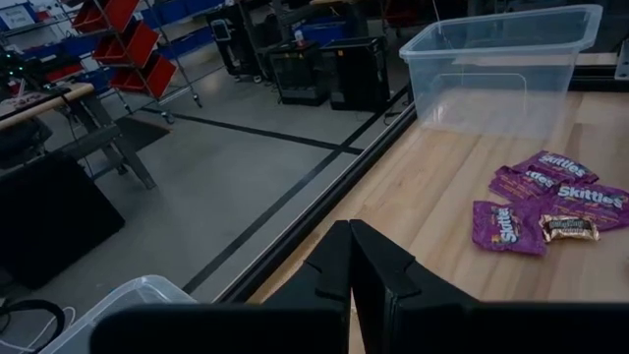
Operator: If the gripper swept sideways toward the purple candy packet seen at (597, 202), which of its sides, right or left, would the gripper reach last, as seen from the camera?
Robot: Right.
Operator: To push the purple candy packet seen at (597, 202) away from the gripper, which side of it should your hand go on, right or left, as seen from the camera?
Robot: Left.
